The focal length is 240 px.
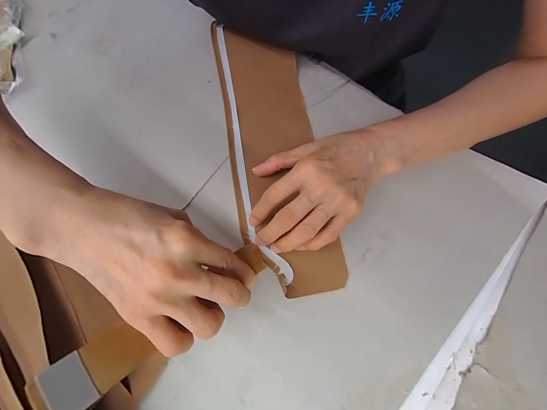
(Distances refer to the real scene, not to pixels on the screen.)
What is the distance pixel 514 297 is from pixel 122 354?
0.320 meters

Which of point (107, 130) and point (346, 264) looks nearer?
point (346, 264)

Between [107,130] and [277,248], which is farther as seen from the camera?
[107,130]

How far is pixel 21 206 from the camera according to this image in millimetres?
148

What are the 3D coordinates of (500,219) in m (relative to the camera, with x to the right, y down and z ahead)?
(0.227, 0.015, 0.240)

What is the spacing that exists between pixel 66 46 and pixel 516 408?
0.663 m

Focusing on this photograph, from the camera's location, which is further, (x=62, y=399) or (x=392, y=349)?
(x=392, y=349)

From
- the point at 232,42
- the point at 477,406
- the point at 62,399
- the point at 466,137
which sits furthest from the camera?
the point at 232,42

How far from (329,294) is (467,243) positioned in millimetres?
144

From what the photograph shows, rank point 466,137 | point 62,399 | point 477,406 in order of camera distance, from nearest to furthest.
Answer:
1. point 62,399
2. point 477,406
3. point 466,137

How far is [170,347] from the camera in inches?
6.06

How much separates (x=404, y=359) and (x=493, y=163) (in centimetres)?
22.2

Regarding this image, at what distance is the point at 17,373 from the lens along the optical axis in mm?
172

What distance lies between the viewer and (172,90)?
325 mm

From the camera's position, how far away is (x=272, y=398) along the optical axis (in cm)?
20.1

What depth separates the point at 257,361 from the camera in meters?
0.211

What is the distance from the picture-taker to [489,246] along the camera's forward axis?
23.2 centimetres

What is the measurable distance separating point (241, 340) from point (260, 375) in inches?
1.26

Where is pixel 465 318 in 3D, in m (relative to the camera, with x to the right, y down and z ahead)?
(0.169, 0.100, 0.213)

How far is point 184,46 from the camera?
0.342 meters

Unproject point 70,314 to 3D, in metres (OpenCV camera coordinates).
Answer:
(-0.177, 0.096, 0.210)

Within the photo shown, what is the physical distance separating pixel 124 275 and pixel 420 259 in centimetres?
24.9

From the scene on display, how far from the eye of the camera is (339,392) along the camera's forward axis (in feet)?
0.648
